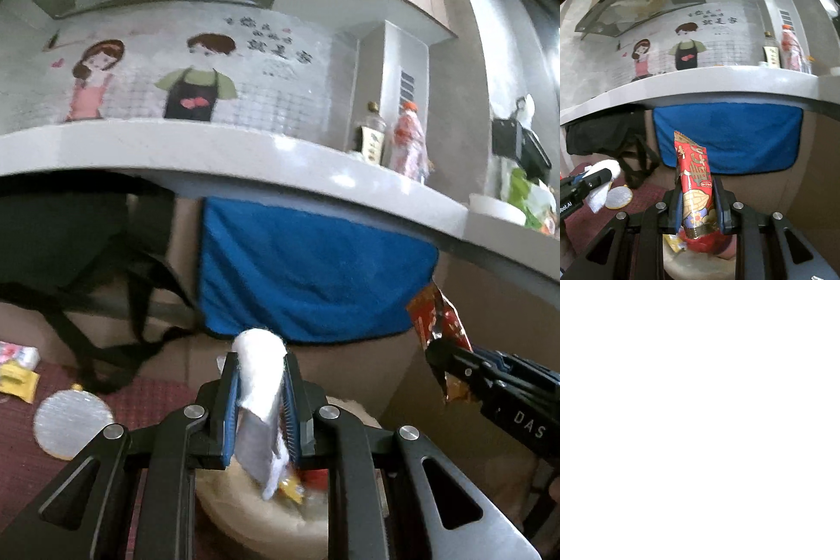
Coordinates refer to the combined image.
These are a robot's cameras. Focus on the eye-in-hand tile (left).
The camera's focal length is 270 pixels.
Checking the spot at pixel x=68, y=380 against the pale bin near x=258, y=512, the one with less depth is the pale bin near x=258, y=512.
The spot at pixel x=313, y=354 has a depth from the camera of 383 mm.
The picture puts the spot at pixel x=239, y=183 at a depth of 281 mm.
